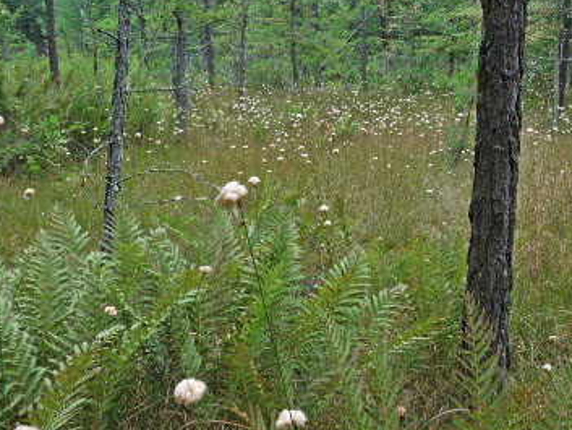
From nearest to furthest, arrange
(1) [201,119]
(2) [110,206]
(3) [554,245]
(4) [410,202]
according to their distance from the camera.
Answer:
1. (2) [110,206]
2. (3) [554,245]
3. (4) [410,202]
4. (1) [201,119]

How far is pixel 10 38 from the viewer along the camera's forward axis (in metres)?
30.3

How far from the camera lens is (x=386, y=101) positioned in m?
12.5

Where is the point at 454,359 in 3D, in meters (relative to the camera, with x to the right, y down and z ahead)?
(0.83, 0.71, 2.87)

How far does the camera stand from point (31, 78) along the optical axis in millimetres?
9041

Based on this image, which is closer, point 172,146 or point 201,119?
point 172,146

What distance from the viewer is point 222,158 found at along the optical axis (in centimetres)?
758

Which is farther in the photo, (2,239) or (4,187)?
(4,187)

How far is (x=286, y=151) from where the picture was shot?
7.85 metres

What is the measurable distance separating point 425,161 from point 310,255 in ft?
12.1

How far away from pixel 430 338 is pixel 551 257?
86.1 inches

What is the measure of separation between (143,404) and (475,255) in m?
1.41

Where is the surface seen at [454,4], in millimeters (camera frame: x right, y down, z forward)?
(5785, -7183, 20772)

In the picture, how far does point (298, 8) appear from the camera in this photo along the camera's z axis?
55.4 feet

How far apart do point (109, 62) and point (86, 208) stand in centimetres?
1029

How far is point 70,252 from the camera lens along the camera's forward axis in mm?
3039

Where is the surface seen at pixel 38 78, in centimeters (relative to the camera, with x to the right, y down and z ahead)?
(-356, -195, 904)

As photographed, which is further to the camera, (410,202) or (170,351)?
(410,202)

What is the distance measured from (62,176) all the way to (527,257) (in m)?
4.93

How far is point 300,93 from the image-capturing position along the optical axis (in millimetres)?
14211

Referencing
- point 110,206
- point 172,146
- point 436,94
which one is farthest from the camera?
point 436,94

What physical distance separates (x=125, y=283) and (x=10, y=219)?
352 cm

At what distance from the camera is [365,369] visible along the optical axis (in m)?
2.27
